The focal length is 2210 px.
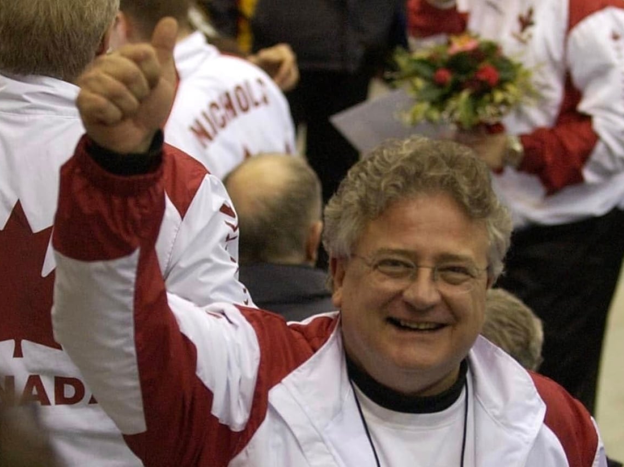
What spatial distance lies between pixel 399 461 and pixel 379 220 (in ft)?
1.23

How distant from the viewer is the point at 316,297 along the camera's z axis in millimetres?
4926

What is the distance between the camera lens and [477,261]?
336 centimetres

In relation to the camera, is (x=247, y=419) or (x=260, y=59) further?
(x=260, y=59)

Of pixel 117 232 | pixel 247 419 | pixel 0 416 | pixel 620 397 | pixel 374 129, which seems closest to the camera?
pixel 0 416

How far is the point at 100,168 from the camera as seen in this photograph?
8.04 ft

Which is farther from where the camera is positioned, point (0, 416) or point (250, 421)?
point (250, 421)

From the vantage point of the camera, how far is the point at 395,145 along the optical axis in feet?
11.8

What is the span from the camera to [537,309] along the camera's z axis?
6585mm

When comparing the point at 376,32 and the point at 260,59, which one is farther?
the point at 376,32

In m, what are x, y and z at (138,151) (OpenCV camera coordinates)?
(-0.19, -0.09, 2.48)

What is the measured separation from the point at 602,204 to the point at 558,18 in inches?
24.5

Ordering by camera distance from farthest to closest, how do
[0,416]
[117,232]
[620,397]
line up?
[620,397] → [117,232] → [0,416]

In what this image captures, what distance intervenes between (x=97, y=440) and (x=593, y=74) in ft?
9.53

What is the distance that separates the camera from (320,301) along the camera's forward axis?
494 centimetres

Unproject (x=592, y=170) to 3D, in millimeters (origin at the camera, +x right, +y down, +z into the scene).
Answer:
(793, -178, 6253)

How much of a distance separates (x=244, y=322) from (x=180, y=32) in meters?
3.11

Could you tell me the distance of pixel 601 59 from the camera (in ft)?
19.4

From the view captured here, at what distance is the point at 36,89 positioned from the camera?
3393mm

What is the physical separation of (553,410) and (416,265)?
1.23 feet

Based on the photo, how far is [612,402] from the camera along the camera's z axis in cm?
862

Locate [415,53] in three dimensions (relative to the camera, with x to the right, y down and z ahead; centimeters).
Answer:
(31, -55, 667)

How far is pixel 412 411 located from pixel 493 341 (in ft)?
3.95
